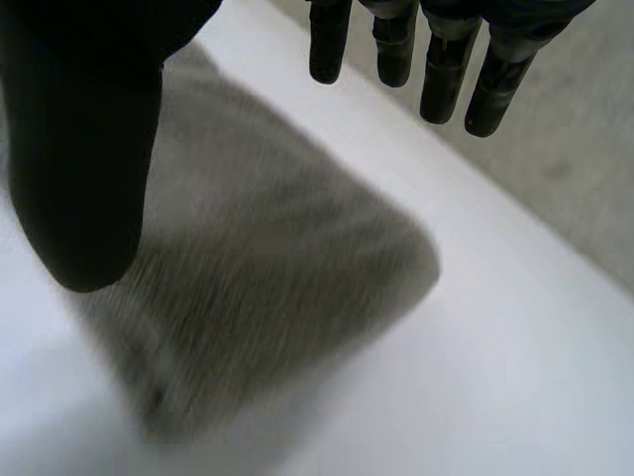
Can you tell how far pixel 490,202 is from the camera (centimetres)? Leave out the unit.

56.1

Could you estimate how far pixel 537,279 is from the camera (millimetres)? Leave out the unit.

477

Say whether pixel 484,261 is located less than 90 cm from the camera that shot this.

Yes

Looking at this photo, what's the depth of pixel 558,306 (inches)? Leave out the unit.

18.0

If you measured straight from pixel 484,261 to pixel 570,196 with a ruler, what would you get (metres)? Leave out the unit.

0.215

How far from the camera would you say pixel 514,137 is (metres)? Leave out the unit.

0.587

